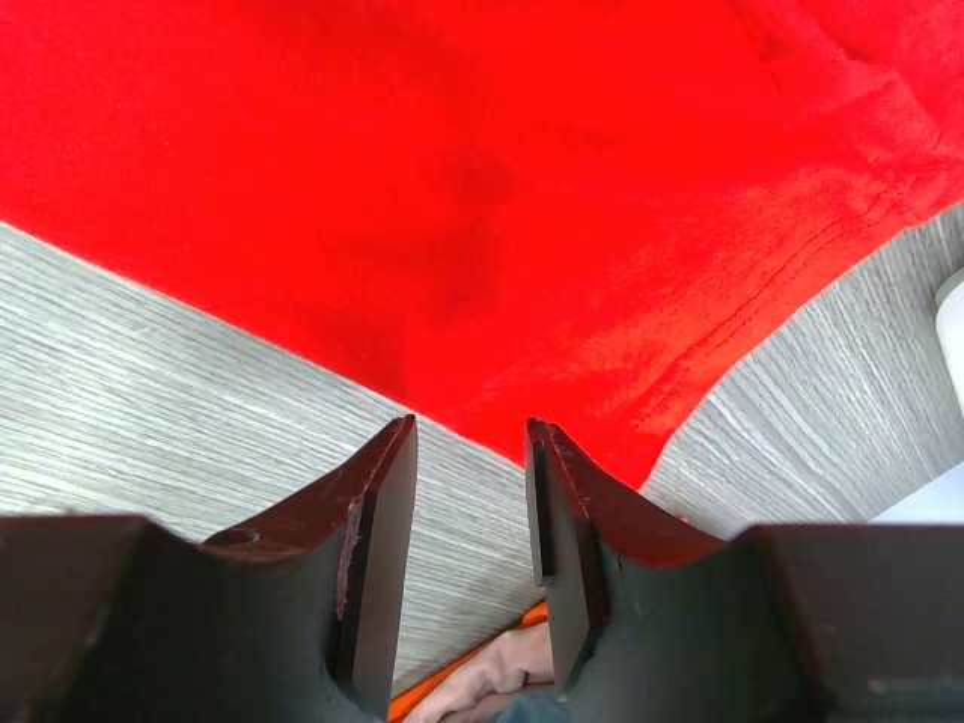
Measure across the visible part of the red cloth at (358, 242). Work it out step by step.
True span ≈ 21.5 cm
Edges: (50, 242), (883, 242)
Span in the image = 883 − 50 = 833 px
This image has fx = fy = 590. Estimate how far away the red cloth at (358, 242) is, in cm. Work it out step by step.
Distance = focal length × true span / span in the image = 590 × 21.5 / 833 = 15.2 cm
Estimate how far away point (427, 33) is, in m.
0.110
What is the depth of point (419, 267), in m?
0.141
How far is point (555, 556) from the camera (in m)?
0.105
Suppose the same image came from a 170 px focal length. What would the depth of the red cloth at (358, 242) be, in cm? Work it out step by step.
Distance = focal length × true span / span in the image = 170 × 21.5 / 833 = 4.4 cm
